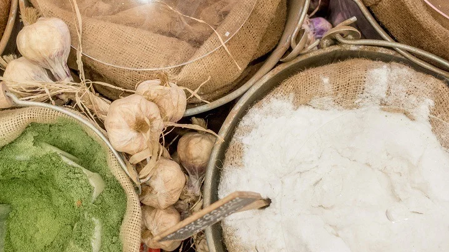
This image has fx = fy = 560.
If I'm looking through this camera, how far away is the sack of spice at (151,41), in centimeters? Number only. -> 70.7
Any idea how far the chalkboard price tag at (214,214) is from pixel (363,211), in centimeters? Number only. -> 24.7
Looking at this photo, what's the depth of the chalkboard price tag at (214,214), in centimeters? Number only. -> 53.6
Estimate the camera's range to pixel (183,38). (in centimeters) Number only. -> 71.5
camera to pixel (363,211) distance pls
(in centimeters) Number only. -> 68.7
